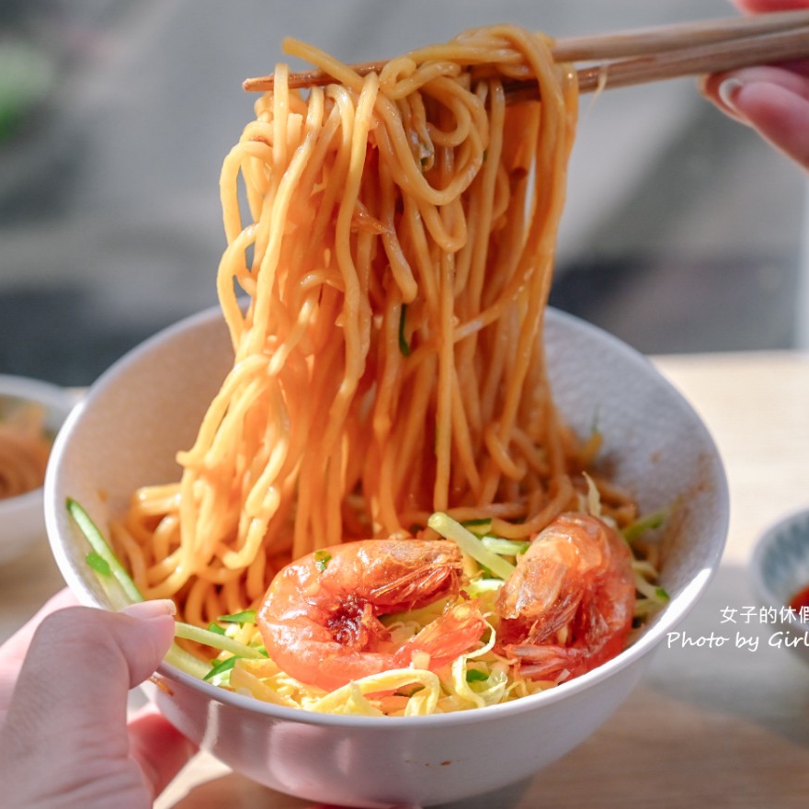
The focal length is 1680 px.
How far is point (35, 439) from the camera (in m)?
0.54
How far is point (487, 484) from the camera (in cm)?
44.8
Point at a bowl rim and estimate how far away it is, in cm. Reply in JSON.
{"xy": [454, 716], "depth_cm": 35.6}
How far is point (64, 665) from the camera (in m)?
0.35
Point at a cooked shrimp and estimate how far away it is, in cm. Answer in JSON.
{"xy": [352, 609], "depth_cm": 39.9}
